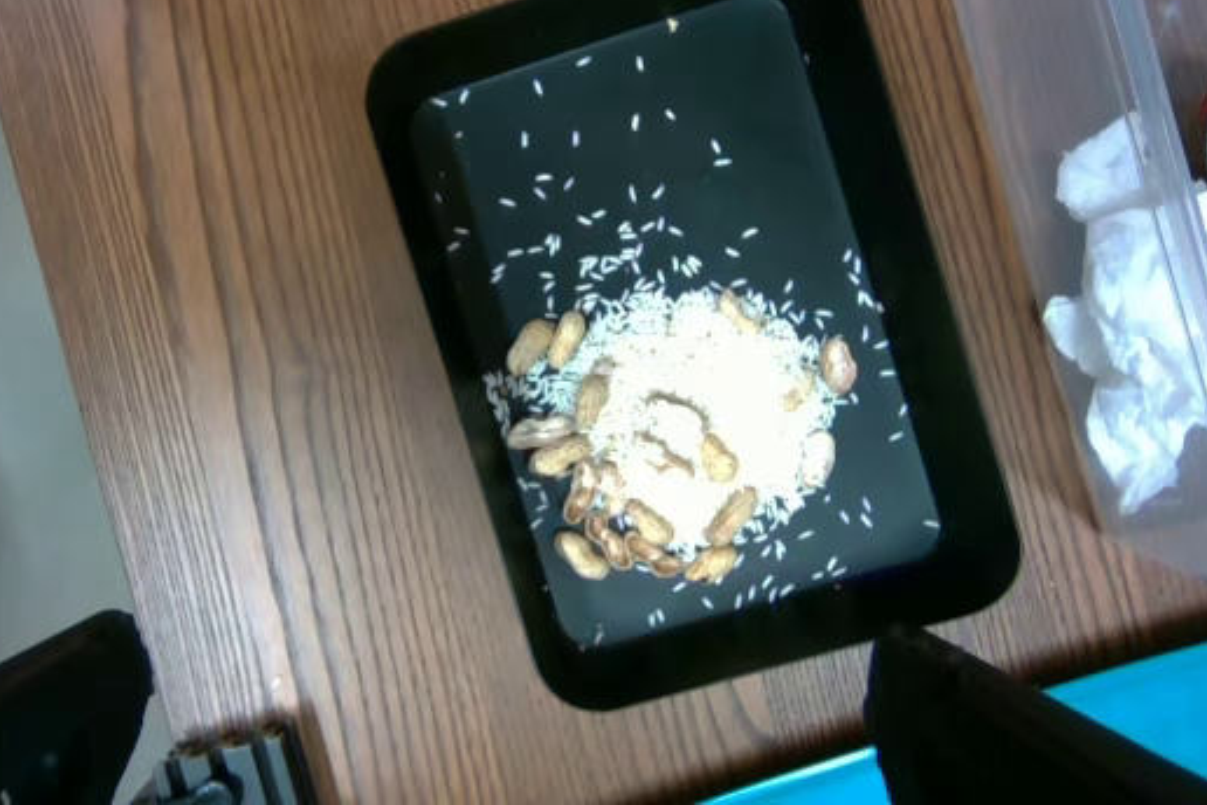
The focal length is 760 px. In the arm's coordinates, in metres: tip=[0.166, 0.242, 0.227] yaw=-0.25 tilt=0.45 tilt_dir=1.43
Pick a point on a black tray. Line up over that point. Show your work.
Black tray: at (766, 80)
Spot straight below the gripper: (534, 459)
Offset right in the picture: about 0.096 m
Offset up in the picture: about 0.161 m
Picture right, in the arm's axes = (cos(yaw), sin(yaw)) = (cos(-0.25), sin(-0.25)) = (0.969, -0.247)
Picture up, in the arm's axes = (-sin(yaw), cos(yaw)) = (0.247, 0.969)
Move = offset right * picture right + offset up * picture up = 0.096 * (0.969, -0.247) + 0.161 * (0.247, 0.969) = (0.133, 0.132) m
Target = tip + move = (0.166, 0.242) + (0.133, 0.132) = (0.299, 0.374) m
Length of the move = sqrt(0.133^2 + 0.132^2) = 0.187 m
Already lined up (within 0.02 m)? 0.187 >= 0.02, so no
